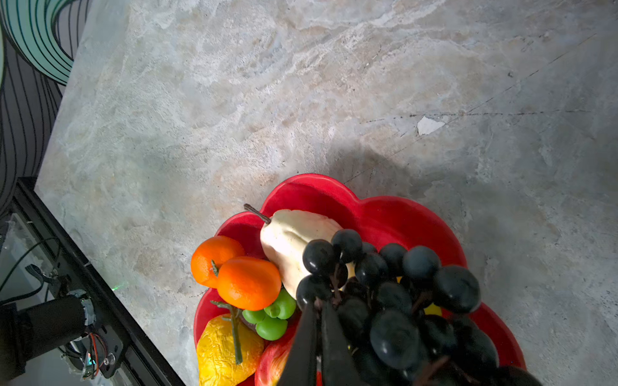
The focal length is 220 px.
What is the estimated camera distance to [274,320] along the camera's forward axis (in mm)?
173

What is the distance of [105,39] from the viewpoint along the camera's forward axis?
349 millimetres

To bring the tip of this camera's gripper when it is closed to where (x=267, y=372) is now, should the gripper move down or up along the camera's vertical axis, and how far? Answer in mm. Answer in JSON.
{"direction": "down", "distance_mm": 80}

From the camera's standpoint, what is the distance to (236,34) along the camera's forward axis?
10.34 inches

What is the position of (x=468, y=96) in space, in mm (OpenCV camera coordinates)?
(126, -73, 182)

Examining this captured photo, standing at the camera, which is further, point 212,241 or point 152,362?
point 152,362

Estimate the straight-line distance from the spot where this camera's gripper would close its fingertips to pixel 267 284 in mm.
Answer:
61

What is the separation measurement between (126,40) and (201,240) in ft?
1.03

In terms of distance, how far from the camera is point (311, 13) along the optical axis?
0.23 metres

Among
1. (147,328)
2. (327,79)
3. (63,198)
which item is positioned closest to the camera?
(327,79)

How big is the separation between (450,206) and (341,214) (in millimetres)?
93

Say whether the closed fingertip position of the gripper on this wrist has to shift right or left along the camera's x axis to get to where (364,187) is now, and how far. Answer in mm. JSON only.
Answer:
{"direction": "right", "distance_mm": 46}

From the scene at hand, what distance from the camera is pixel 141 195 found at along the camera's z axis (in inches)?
12.41

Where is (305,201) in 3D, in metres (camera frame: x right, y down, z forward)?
(-0.010, 0.009, 0.185)

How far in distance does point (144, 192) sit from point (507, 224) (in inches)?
16.72

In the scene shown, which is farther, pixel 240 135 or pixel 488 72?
pixel 240 135

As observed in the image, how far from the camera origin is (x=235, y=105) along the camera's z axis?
0.26m

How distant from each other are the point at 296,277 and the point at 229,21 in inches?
11.47

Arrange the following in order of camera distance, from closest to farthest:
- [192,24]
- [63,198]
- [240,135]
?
1. [240,135]
2. [192,24]
3. [63,198]

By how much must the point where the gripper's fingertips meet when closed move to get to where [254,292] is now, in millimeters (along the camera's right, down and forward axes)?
(-40, 12, 46)

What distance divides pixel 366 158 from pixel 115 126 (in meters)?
0.39

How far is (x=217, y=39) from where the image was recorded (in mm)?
273

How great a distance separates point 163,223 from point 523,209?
39.7 cm

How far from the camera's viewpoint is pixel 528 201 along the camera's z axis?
168 millimetres

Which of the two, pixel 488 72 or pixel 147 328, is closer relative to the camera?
pixel 488 72

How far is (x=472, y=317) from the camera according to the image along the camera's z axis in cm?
13.9

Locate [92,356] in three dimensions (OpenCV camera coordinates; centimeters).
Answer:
(-33.5, 23.1, 32.2)
